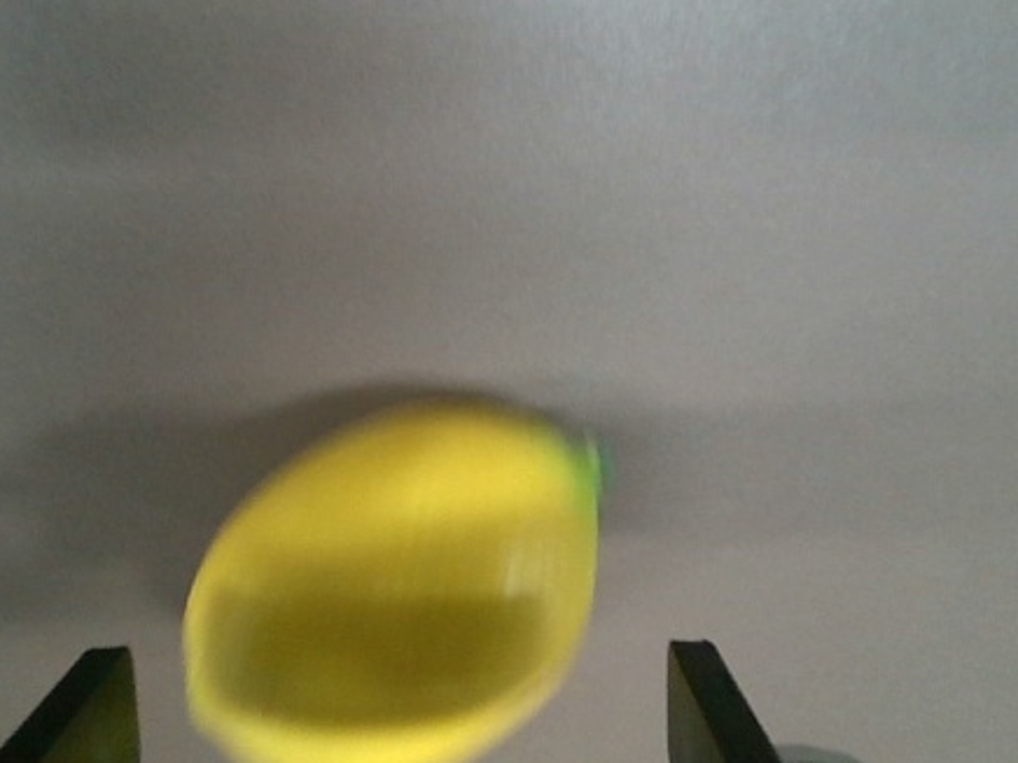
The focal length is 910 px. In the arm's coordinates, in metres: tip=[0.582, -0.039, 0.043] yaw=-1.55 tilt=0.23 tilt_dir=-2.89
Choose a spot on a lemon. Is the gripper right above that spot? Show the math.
Lemon: at (393, 628)
Where the gripper would land: (403, 624)
Offset right in the image ≈ -0.002 m
Offset up in the image ≈ -0.001 m
Image right, in the arm's axes = (cos(yaw), sin(yaw)) = (cos(-1.55), sin(-1.55)) = (0.021, -1.000)
Image up, in the arm's axes = (-sin(yaw), cos(yaw)) = (1.000, 0.021)
Move = offset right · image right + offset up · image up = -0.002 · (0.021, -1.000) + (-0.001) · (1.000, 0.021) = (-0.001, 0.002) m
Target = tip + move = (0.582, -0.039) + (-0.001, 0.002) = (0.581, -0.037) m
Length of the move = √((-0.001)² + 0.002²) = 0.002 m
Lined up (within 0.02 m)? 0.002 < 0.02, so yes
